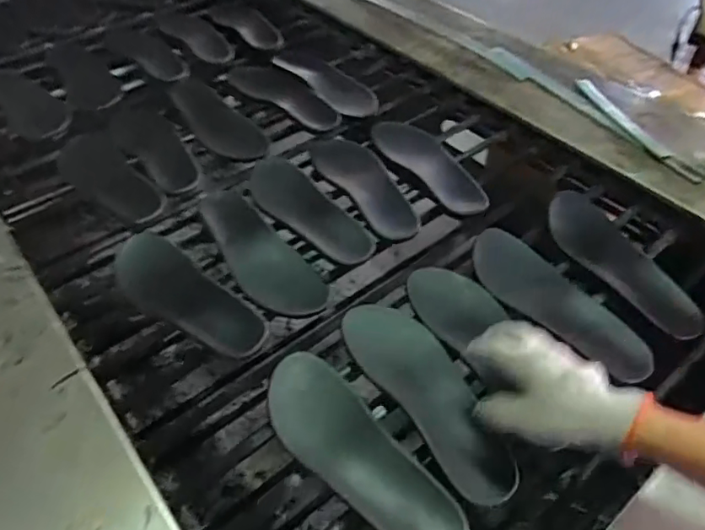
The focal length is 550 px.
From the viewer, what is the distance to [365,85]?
3.298 ft

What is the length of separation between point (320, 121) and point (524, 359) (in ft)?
2.003

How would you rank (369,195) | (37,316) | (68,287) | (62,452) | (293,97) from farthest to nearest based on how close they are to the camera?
(68,287) → (293,97) → (369,195) → (37,316) → (62,452)

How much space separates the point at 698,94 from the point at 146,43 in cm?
116.8

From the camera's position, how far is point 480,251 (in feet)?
2.348

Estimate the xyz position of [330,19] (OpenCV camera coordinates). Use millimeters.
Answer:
(-47, -532, 1193)

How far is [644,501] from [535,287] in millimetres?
276

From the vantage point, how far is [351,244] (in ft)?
2.553

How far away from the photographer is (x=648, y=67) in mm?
1170

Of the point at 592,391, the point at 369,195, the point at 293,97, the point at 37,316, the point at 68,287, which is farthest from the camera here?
the point at 68,287

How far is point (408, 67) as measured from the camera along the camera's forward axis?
3.309 ft

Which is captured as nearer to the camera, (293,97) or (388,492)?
(388,492)

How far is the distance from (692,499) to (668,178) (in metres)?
0.477

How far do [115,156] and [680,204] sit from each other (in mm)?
909

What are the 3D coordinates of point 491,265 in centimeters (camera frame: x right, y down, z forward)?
(18.0, 0.1, 71.4)

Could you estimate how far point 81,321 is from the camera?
1135mm

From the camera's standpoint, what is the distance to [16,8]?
1376 millimetres

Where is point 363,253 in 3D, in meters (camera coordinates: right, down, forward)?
(0.016, -0.016, 0.766)

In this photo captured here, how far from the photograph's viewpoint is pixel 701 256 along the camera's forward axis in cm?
76.7

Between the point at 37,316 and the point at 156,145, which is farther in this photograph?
the point at 156,145

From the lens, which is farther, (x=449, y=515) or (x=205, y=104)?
(x=205, y=104)

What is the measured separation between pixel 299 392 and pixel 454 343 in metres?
0.192

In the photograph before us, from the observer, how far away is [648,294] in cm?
72.3
